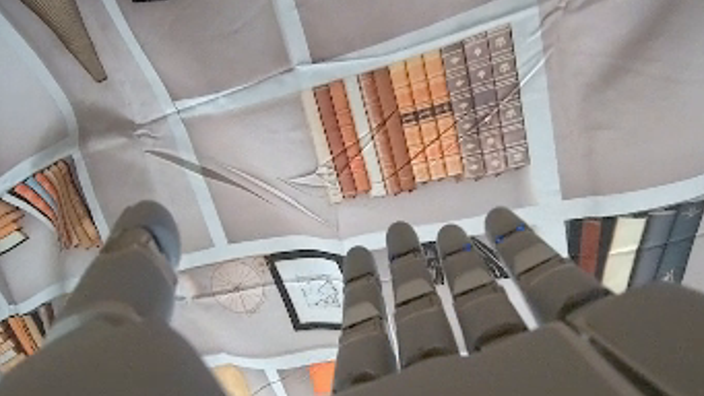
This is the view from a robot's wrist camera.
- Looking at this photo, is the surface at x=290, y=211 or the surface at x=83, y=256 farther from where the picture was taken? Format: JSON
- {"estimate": "surface at x=83, y=256"}
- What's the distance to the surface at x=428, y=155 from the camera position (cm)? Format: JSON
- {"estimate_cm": 41.1}
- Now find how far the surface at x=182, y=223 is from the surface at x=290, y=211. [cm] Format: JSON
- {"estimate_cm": 14.0}
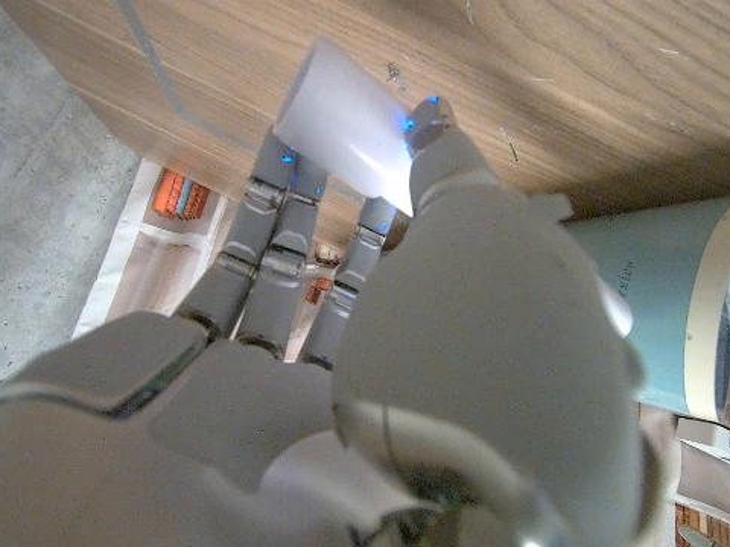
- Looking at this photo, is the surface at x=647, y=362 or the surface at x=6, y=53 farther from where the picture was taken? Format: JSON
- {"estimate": "surface at x=6, y=53"}
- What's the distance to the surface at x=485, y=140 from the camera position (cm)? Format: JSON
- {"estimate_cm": 28.9}
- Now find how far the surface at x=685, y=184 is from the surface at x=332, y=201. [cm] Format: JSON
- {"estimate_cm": 37.4}
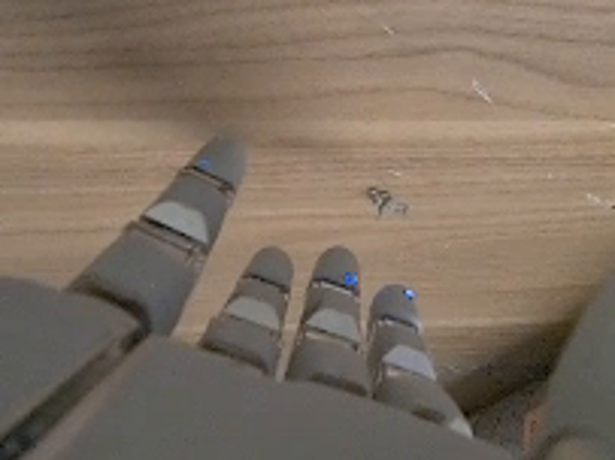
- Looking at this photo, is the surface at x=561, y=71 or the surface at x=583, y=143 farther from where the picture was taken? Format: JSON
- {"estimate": "surface at x=583, y=143"}
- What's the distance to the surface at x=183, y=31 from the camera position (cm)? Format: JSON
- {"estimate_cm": 20.7}
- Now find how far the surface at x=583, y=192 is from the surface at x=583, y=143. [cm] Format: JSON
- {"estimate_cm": 3.3}
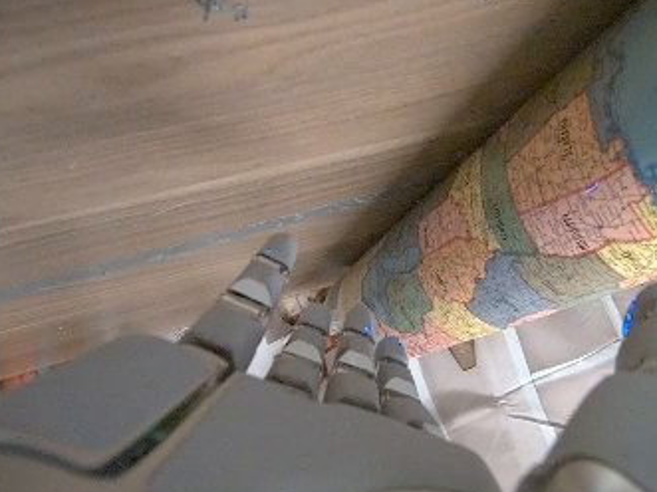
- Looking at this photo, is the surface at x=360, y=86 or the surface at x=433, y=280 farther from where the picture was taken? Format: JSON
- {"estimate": "surface at x=433, y=280"}
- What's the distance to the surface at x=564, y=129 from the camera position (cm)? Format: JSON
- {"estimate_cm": 22.4}
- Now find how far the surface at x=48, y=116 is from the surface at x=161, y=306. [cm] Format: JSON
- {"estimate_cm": 31.1}
